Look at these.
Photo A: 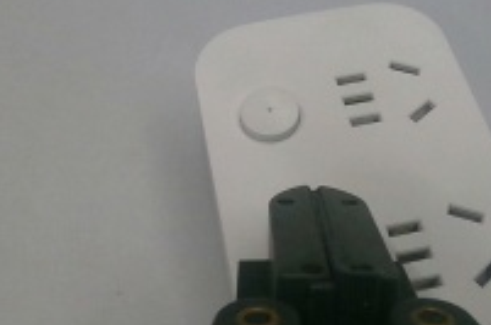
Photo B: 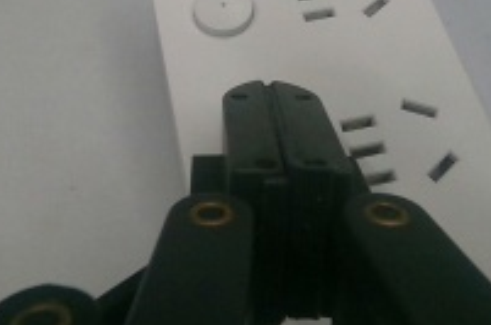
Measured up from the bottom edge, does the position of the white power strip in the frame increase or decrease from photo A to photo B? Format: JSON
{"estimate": "increase"}
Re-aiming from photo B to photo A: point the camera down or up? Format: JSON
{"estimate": "up"}
